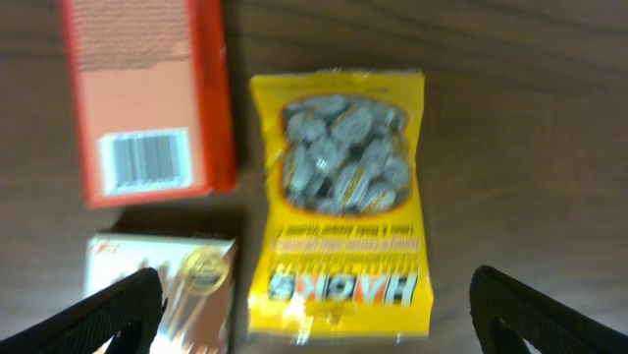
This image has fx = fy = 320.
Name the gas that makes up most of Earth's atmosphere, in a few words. Nitrogen gas
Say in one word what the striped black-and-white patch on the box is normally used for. Scanning
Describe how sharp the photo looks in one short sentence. The photo is somewhat blurry, so the small print is hard to read.
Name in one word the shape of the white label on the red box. Rectangle
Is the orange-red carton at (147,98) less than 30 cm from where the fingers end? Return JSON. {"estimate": true}
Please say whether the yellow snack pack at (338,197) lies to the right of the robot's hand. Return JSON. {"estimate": true}
